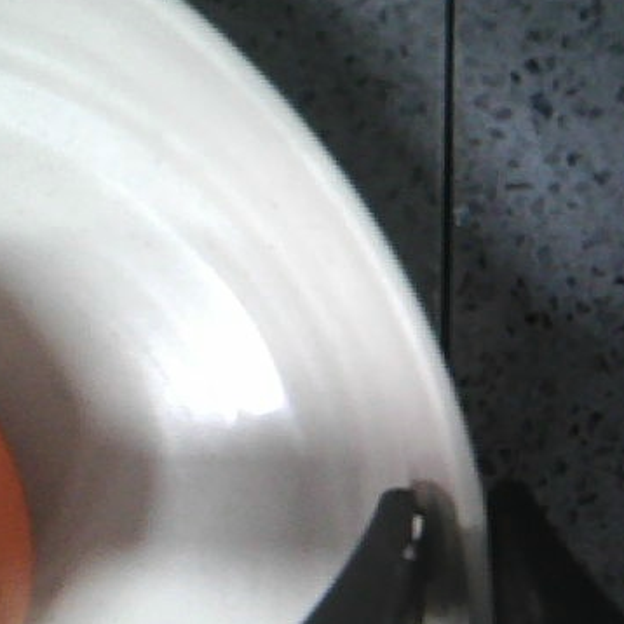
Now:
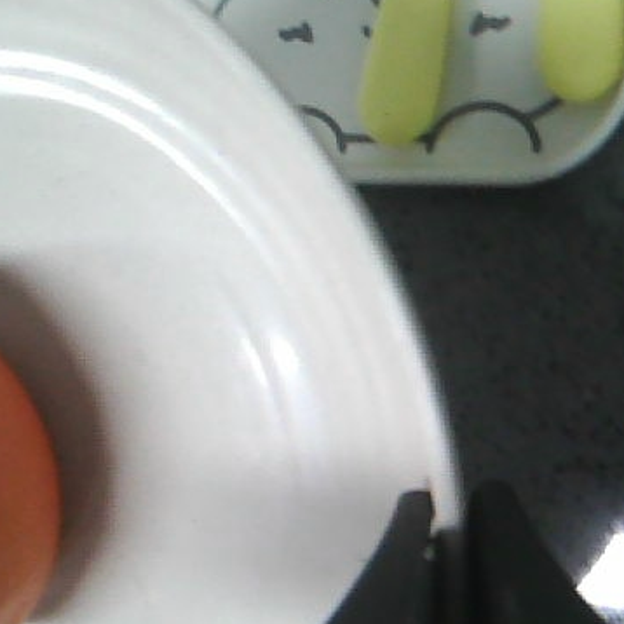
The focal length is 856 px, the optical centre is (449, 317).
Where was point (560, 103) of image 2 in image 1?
out of view
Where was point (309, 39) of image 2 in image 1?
out of view
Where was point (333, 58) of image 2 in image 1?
out of view
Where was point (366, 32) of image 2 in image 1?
out of view
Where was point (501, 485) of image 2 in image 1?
on the gripper
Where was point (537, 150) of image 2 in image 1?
out of view
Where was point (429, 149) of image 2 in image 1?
out of view
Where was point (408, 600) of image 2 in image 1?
on the gripper
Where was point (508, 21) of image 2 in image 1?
out of view
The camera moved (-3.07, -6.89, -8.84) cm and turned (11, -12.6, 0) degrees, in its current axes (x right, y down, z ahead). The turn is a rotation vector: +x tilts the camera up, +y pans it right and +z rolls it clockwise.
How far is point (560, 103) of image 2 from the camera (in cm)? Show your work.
In image 1: out of view, so can't triangulate
Depth by eye ≈ 22.5 cm
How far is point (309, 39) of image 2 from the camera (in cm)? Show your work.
In image 1: out of view, so can't triangulate
Depth by eye ≈ 24.9 cm
